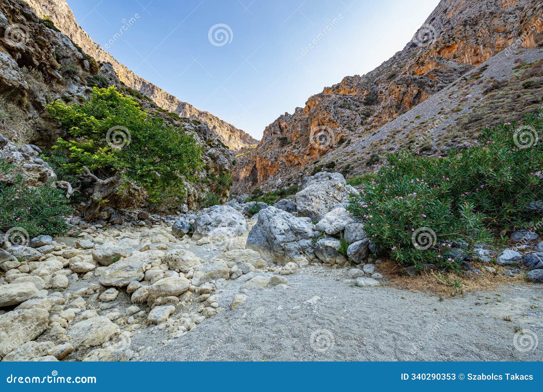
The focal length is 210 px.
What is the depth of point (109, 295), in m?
3.545
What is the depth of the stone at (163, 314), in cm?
288.5
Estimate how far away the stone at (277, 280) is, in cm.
390.6
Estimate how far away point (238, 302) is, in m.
3.094
